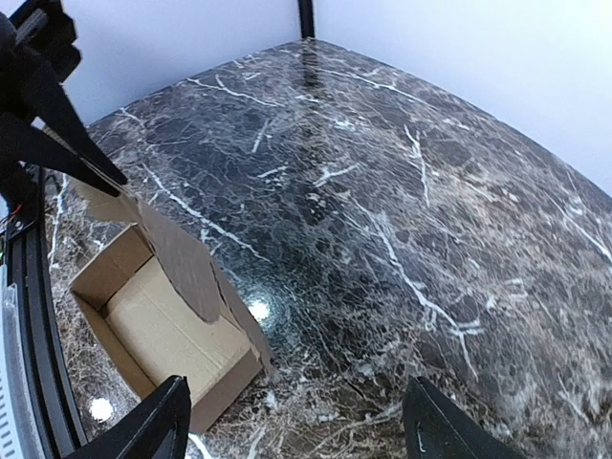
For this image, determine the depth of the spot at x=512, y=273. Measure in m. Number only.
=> 0.287
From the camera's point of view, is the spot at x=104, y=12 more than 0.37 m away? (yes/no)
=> Yes.
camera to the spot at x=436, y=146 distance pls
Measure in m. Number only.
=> 0.423
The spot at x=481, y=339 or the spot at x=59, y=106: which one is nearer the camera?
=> spot at x=59, y=106
